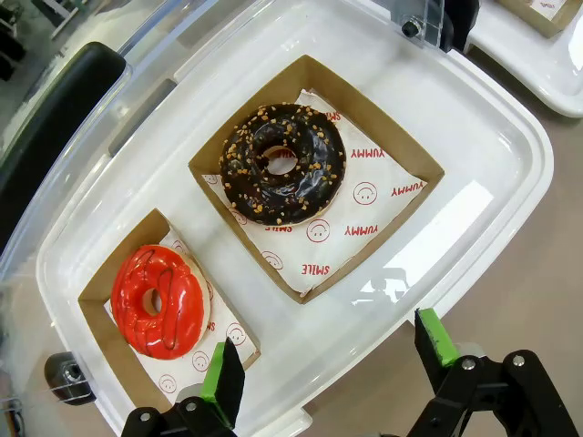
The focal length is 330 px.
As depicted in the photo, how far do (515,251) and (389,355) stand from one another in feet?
0.41

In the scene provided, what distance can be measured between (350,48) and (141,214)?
0.23m

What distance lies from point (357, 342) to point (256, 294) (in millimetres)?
82

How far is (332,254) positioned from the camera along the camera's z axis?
235mm

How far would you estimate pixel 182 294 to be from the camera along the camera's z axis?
0.752 ft

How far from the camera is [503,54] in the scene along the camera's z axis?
20.8 cm

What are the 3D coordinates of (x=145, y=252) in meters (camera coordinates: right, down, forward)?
(-0.113, 0.023, 0.240)

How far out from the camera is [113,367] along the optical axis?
242 millimetres

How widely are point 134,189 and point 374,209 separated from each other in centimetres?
21.2

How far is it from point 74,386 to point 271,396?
19.4 cm

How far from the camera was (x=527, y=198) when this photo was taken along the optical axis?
19.5 cm

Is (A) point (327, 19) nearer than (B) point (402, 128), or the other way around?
(B) point (402, 128)

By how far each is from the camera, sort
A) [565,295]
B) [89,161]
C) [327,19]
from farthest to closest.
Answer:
1. [89,161]
2. [327,19]
3. [565,295]

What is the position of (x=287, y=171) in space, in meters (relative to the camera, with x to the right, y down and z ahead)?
(-0.002, -0.037, 0.233)

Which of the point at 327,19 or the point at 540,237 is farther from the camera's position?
the point at 327,19

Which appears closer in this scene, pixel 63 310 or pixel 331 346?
pixel 331 346

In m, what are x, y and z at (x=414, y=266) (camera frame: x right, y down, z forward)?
(0.087, 0.030, 0.222)

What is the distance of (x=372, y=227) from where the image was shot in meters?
0.23

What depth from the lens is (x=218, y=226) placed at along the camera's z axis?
0.843 ft

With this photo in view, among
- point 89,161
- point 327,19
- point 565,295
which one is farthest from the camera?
point 89,161

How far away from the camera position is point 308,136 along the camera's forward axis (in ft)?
0.71

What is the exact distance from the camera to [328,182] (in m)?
0.22

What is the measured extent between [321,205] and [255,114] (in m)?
0.08
